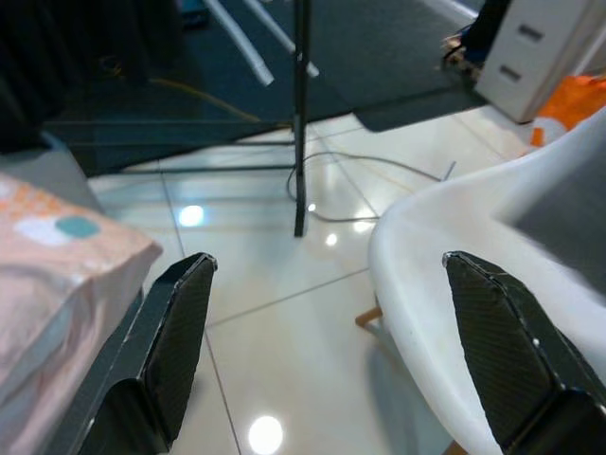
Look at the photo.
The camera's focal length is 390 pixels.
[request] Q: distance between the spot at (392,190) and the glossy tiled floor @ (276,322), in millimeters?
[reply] The distance is about 564 mm.
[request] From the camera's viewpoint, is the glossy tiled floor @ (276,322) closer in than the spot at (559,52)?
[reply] yes
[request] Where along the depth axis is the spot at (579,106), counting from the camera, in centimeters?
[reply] About 106.0 cm.
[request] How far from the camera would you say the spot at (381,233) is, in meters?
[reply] Maybe 0.618 m.
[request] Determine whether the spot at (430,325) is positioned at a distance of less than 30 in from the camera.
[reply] yes
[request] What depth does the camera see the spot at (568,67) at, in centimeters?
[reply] It's 126.6 cm away.
